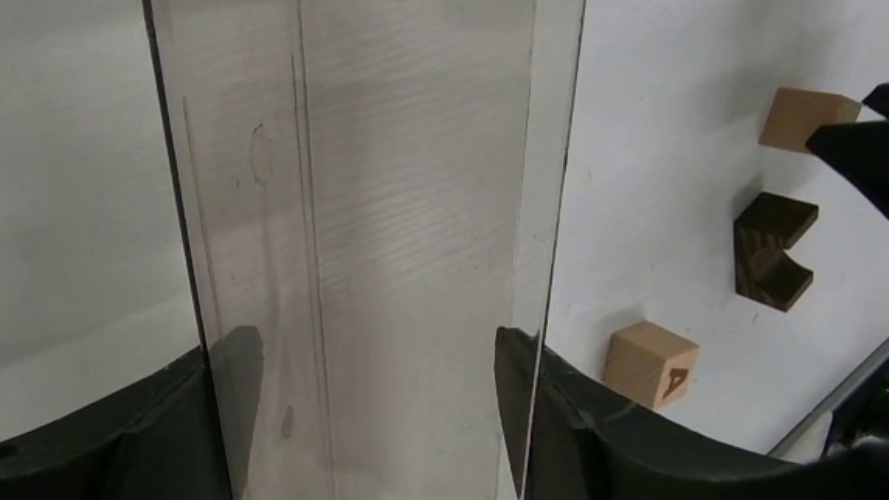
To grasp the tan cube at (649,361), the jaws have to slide right.
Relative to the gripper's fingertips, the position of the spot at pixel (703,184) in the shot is higher.
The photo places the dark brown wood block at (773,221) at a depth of 324 mm.
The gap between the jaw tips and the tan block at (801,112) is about 277 mm.
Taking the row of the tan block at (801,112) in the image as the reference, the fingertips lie below it.
